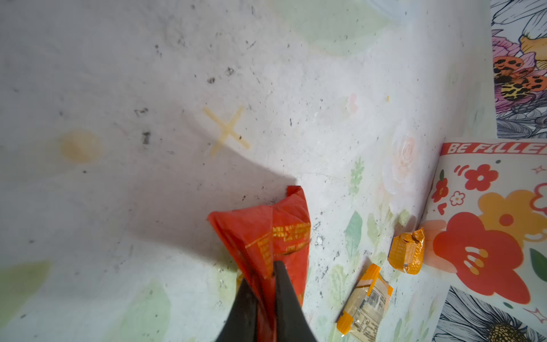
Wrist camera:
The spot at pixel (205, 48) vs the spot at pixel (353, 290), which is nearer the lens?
The spot at pixel (205, 48)
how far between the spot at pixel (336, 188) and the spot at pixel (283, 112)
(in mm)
87mm
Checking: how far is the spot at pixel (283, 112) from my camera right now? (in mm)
128mm
